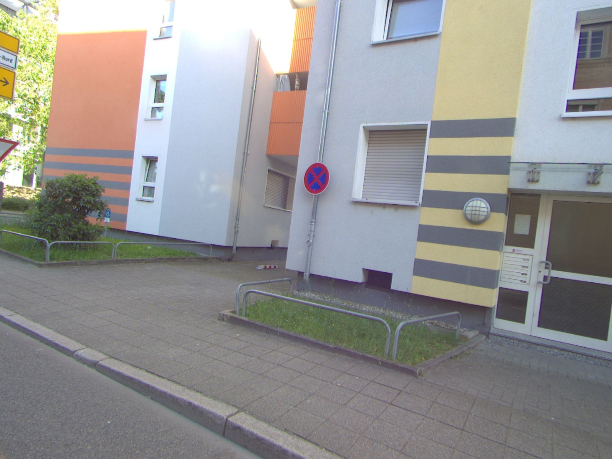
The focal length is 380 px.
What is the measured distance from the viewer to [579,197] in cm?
545

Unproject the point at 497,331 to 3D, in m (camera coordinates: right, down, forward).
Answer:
(3.00, 1.53, 5.78)

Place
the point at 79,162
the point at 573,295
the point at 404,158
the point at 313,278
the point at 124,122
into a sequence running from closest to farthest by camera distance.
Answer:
the point at 573,295 → the point at 404,158 → the point at 313,278 → the point at 124,122 → the point at 79,162

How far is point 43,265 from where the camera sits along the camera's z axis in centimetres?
806

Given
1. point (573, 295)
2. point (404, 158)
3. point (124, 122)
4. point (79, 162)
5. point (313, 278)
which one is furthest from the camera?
point (79, 162)

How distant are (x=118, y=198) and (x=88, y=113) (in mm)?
3802

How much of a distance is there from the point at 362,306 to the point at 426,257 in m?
1.43

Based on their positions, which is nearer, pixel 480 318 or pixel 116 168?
pixel 480 318

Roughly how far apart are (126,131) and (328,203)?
411 inches

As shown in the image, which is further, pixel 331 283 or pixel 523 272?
pixel 331 283

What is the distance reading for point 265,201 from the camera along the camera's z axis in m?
14.2

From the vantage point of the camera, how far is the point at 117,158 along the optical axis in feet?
47.3

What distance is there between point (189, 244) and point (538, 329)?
29.5 ft

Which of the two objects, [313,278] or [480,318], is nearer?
[480,318]

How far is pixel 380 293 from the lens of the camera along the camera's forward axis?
6691mm

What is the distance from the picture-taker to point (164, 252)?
11.1 metres

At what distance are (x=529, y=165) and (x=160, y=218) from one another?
1144 centimetres

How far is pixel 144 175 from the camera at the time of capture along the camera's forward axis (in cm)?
1397

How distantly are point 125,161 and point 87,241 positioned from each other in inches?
208

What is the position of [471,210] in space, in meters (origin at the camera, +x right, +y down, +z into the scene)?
(2.55, -0.28, 5.74)

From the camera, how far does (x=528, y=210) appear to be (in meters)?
5.80

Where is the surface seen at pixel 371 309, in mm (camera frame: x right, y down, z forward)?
(1157, 1357, 6601)

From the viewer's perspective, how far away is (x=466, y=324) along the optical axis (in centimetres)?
589
